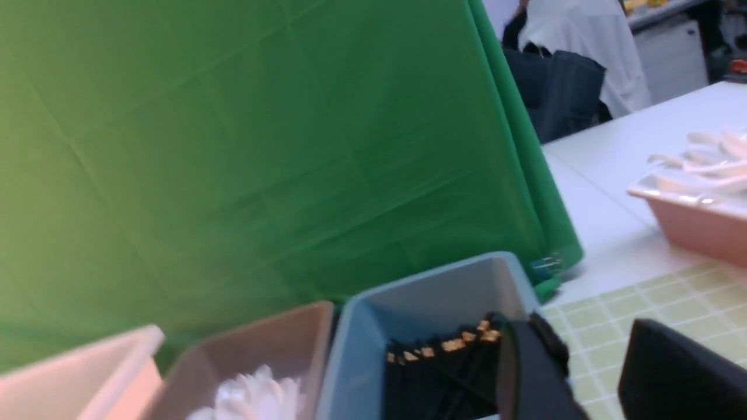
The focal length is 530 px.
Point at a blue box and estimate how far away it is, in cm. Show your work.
Position in the image: (418, 307)
Opposite edges: (322, 389), (514, 255)
Size in pixels = √((514 - 322)² + (389 - 255)²) = 234 px
Real size ≈ 27.9 cm
Distance = focal length × real size / size in pixels = 530 × 27.9 / 234 = 63.2 cm
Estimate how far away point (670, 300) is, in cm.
62.0
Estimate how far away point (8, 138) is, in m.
0.680
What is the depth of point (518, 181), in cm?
67.9
